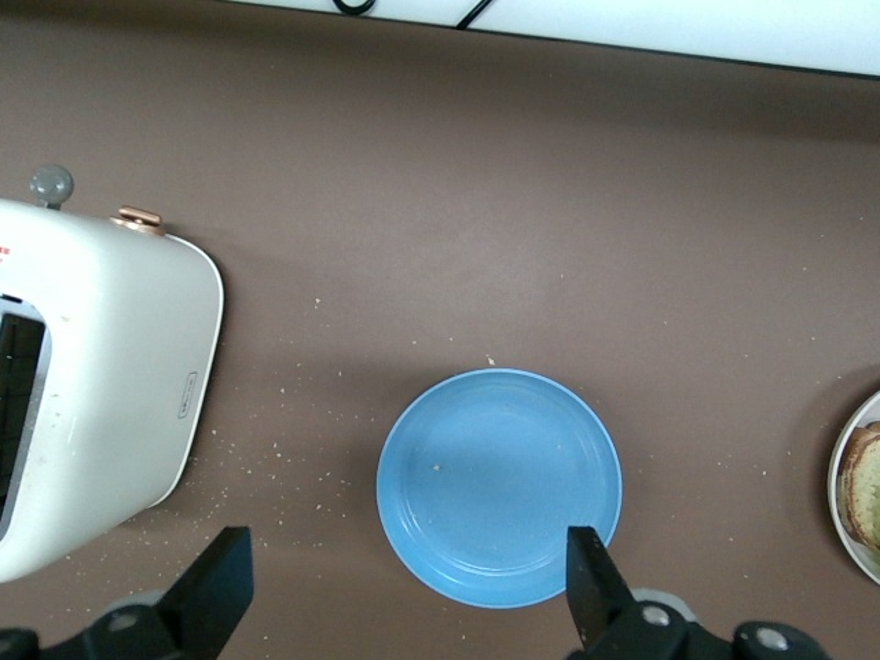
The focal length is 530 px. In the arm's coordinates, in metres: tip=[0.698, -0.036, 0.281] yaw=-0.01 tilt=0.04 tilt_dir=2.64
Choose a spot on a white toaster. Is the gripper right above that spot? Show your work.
White toaster: at (112, 303)
Going straight down, the gripper lands at: (443, 389)
Offset right in the image: about -0.185 m
Offset up in the image: about 0.074 m
Image right, in the arm's axes = (cos(yaw), sin(yaw)) = (cos(-0.01), sin(-0.01)) = (1.000, -0.010)
Image up, in the arm's axes = (-sin(yaw), cos(yaw)) = (0.010, 1.000)
Move = offset right * image right + offset up * image up = -0.185 * (1.000, -0.010) + 0.074 * (0.010, 1.000) = (-0.184, 0.076) m
Target = tip + move = (0.698, -0.036) + (-0.184, 0.076) = (0.514, 0.040) m
Distance to move = sqrt((-0.184)^2 + 0.076^2) = 0.199 m
Lined up (within 0.02 m)? 0.199 >= 0.02, so no
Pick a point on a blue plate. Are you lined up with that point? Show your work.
Blue plate: at (499, 459)
Going straight down, the gripper lands at: (443, 389)
Offset right in the image: about 0.046 m
Offset up in the image: about -0.063 m
Image right, in the arm's axes = (cos(yaw), sin(yaw)) = (cos(-0.01), sin(-0.01)) = (1.000, -0.010)
Image up, in the arm's axes = (-sin(yaw), cos(yaw)) = (0.010, 1.000)
Move = offset right * image right + offset up * image up = 0.046 * (1.000, -0.010) + (-0.063) * (0.010, 1.000) = (0.045, -0.063) m
Target = tip + move = (0.698, -0.036) + (0.045, -0.063) = (0.743, -0.099) m
Distance to move = sqrt(0.045^2 + (-0.063)^2) = 0.077 m
Lined up (within 0.02 m)? 0.077 >= 0.02, so no
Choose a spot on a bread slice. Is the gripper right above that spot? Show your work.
Bread slice: at (860, 480)
Going straight down, the gripper lands at: (443, 389)
Offset right in the image: about 0.335 m
Offset up in the image: about -0.078 m
Image right, in the arm's axes = (cos(yaw), sin(yaw)) = (cos(-0.01), sin(-0.01)) = (1.000, -0.010)
Image up, in the arm's axes = (-sin(yaw), cos(yaw)) = (0.010, 1.000)
Move = offset right * image right + offset up * image up = 0.335 * (1.000, -0.010) + (-0.078) * (0.010, 1.000) = (0.334, -0.081) m
Target = tip + move = (0.698, -0.036) + (0.334, -0.081) = (1.032, -0.117) m
Distance to move = sqrt(0.334^2 + (-0.081)^2) = 0.344 m
Lined up (within 0.02 m)? 0.344 >= 0.02, so no
